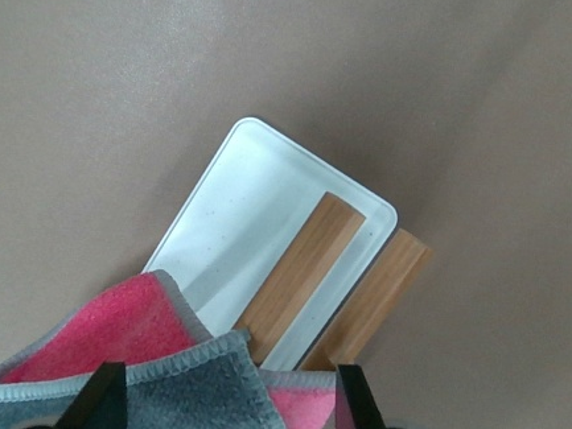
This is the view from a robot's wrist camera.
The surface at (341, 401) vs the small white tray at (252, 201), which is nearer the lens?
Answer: The surface at (341, 401), by the look of it.
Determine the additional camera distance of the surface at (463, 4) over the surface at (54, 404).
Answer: 3.6 in more distance.
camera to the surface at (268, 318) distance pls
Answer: About 9.5 in.
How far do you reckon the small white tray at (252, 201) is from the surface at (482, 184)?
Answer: approx 5.1 in
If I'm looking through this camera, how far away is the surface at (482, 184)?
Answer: 11.5 in from the camera.
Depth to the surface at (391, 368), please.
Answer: It's roughly 12.5 in from the lens.
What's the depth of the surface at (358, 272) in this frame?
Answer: That's 11.6 in.
